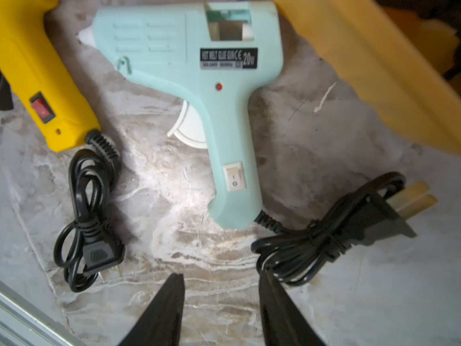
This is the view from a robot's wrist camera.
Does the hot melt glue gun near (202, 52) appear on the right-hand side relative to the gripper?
no
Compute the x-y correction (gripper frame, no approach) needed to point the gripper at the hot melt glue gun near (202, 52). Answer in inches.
left 0.4in, up 3.7in
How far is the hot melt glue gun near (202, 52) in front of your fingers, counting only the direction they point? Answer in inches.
1.7in
